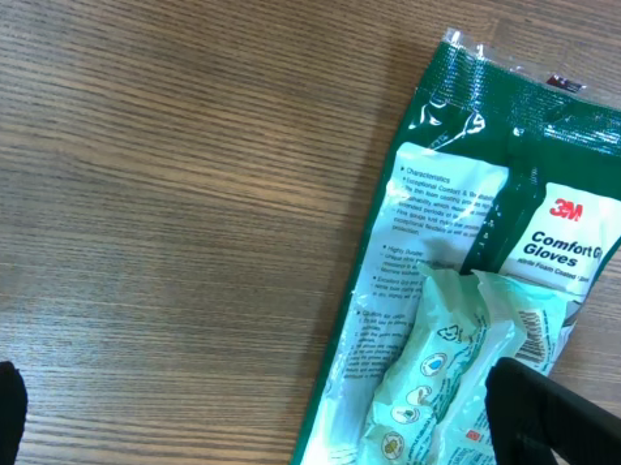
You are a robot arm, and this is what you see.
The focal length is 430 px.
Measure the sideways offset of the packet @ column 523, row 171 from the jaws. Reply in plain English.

11.4 centimetres right or so.

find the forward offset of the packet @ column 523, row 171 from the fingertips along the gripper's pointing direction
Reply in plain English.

The packet @ column 523, row 171 is 11.0 centimetres ahead.

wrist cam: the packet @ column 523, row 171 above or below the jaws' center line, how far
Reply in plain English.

Jog 1.6 centimetres up.

